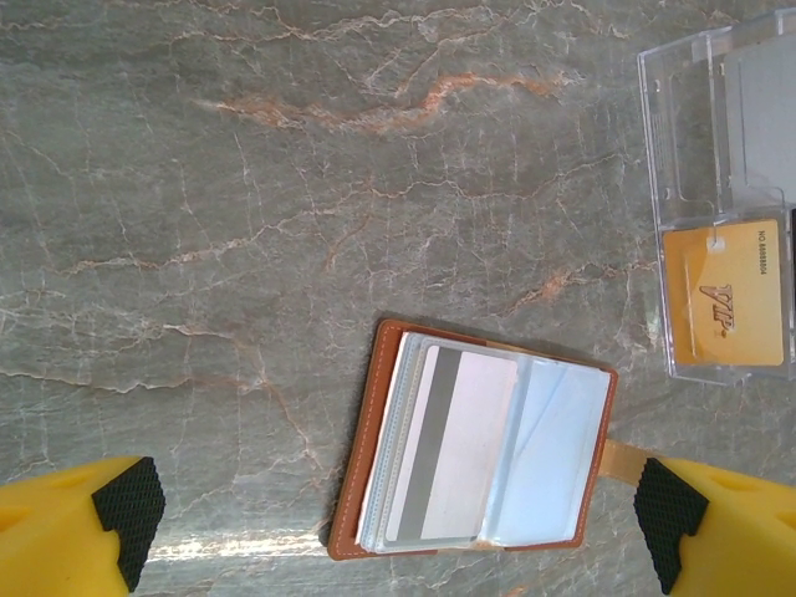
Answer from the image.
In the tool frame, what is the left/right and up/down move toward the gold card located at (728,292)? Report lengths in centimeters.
The in-plane displacement from the gripper axis to the gold card located at (728,292) amounts to 19.1 centimeters to the right and 4.7 centimeters down.
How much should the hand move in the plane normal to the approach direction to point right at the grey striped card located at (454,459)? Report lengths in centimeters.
It's 2.6 centimeters to the right and 9.1 centimeters down in the gripper's frame.
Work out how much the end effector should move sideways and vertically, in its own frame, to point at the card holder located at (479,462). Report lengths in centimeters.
The sideways and vertical offset from the gripper's axis to the card holder located at (479,462) is 3.9 centimeters to the right and 9.8 centimeters down.
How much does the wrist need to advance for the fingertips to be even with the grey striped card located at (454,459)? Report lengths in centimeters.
The grey striped card located at (454,459): 10.1 centimeters.
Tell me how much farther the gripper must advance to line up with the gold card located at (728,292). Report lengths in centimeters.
Roughly 18.9 centimeters ahead of the tips.
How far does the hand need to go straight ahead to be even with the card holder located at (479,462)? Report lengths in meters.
0.106 meters in the pointing direction.
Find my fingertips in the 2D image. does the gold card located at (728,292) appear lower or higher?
The gold card located at (728,292) is higher in the 2D image.
